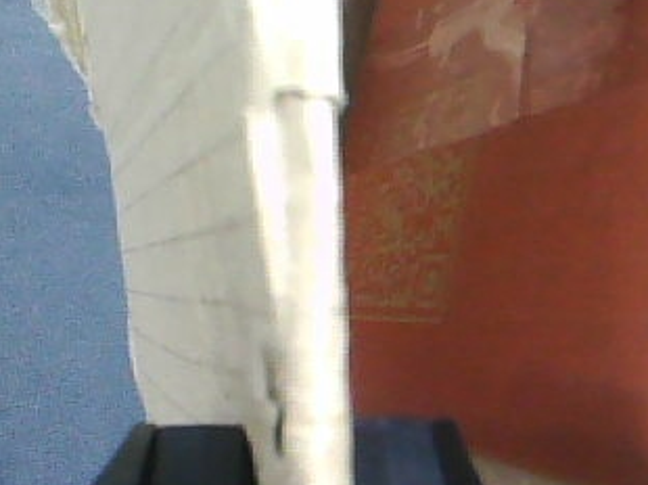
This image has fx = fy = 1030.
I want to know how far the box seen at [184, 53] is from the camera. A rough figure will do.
Roughly 106 millimeters.
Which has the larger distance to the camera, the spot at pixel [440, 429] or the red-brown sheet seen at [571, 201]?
The red-brown sheet seen at [571, 201].
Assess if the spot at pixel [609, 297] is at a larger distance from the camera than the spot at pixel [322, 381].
Yes.
